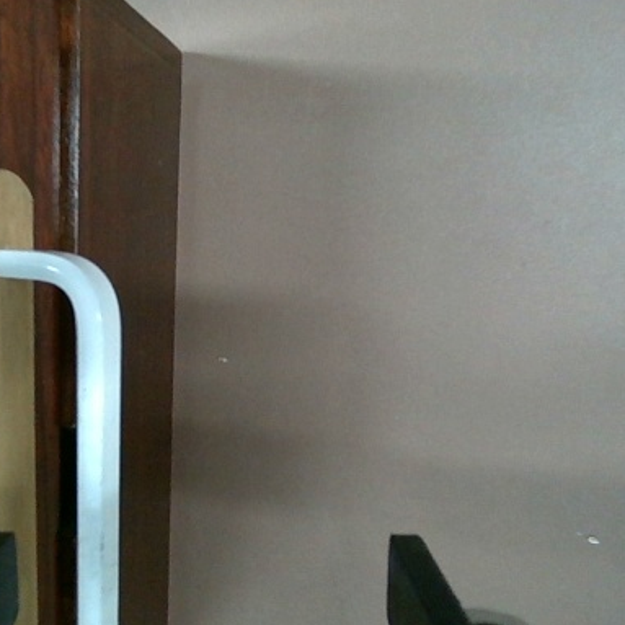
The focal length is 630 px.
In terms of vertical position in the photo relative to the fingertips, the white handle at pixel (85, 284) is further up.
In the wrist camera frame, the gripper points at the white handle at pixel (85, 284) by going up.
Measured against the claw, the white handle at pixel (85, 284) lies left.
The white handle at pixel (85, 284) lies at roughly 15.7 cm from the camera.
